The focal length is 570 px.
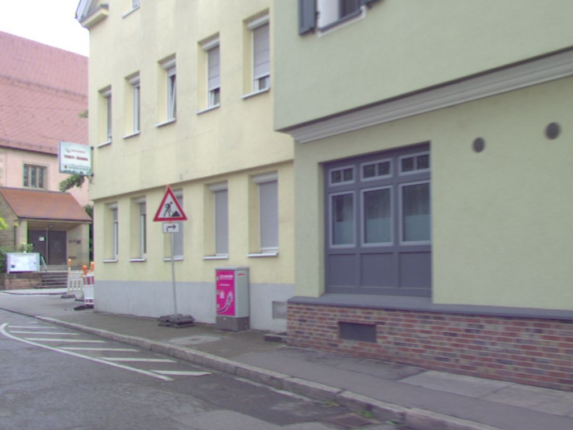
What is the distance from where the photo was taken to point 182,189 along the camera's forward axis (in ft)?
42.5

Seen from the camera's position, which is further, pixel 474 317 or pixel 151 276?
pixel 151 276

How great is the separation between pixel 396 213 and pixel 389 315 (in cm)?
137

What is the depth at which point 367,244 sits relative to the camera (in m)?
8.20

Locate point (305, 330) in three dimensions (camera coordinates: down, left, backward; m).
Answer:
(1.75, -0.31, -8.77)

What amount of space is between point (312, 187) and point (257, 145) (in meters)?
2.34

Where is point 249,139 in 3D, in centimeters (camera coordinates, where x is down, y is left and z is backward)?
(-142, 70, -1121)

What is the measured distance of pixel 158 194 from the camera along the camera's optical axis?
45.7ft

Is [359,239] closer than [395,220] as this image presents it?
No

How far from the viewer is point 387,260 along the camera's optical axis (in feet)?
25.9

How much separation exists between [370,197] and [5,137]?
126ft

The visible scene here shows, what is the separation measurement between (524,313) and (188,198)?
27.8ft

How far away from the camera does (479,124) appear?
6.69 meters

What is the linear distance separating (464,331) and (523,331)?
772mm

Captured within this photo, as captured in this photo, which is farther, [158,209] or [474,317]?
[158,209]

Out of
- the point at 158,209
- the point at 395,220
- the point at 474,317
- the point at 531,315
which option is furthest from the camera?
the point at 158,209

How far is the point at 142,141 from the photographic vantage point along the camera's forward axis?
14.3 meters

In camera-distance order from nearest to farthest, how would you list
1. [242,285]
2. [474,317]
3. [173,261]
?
[474,317]
[242,285]
[173,261]

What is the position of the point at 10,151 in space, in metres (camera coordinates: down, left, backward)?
(-4.14, 18.45, -40.44)

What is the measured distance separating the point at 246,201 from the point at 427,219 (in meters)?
4.63

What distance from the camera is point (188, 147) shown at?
12786 mm

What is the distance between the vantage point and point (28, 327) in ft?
46.9

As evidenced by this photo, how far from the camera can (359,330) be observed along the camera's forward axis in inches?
326
